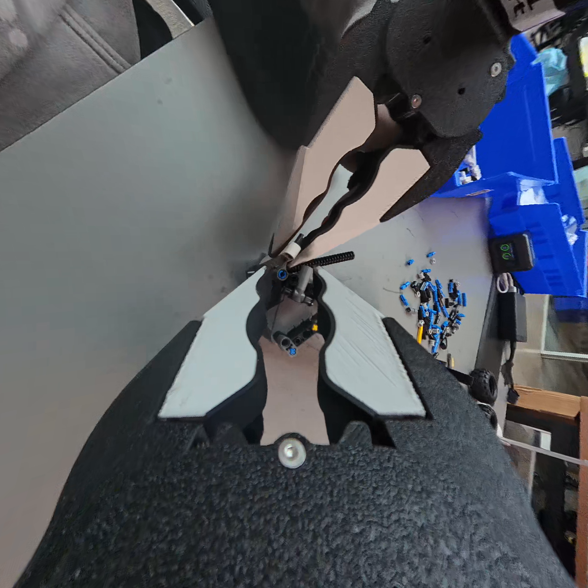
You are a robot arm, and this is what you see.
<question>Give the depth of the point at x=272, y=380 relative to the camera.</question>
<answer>212 millimetres</answer>
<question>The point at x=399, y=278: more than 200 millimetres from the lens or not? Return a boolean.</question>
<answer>True</answer>
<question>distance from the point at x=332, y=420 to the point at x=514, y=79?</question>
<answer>692 millimetres</answer>
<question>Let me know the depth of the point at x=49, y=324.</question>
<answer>136 millimetres</answer>
